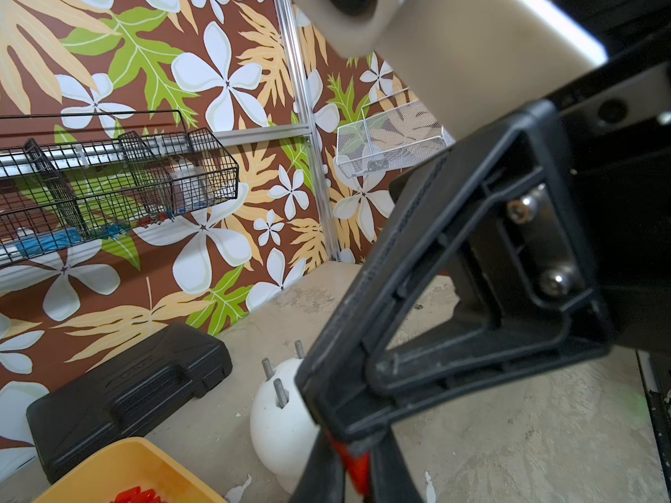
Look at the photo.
Estimate how much forward motion is left before the fingertips draw even with the protruding screw @ x=282, y=395. Measure in centimeters. No need to be exact. Don't use digits.
Answer:
thirteen centimetres
tool tip to the yellow tray @ x=131, y=463, distance please
Measure in centimeters. No need to be exact. Don't use digits.
Answer:
forty-one centimetres
To center the gripper on the protruding screw @ x=282, y=395, go left or right?
Answer:
left
